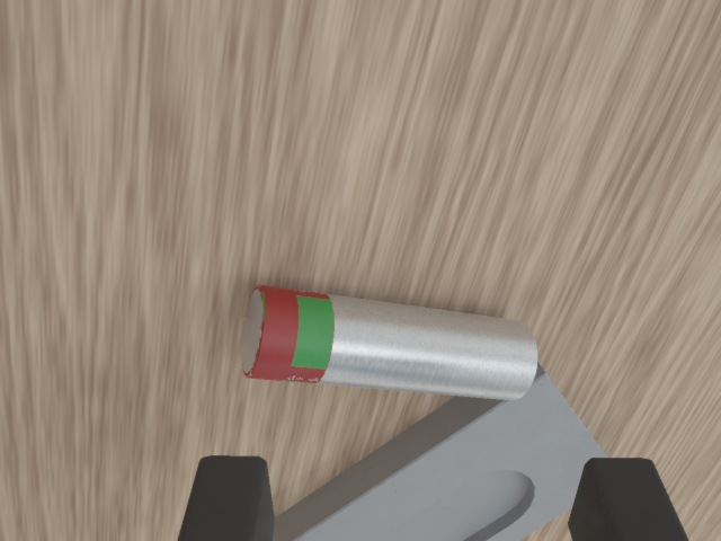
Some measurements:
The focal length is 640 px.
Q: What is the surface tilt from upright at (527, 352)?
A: Roughly 42 deg.
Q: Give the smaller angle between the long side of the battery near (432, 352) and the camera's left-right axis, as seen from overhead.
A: Roughly 18 deg.
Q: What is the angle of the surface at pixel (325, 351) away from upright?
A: Roughly 69 deg.
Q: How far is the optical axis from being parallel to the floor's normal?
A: Roughly 35 deg.
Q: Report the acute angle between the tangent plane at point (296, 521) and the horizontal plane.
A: Roughly 90 deg.
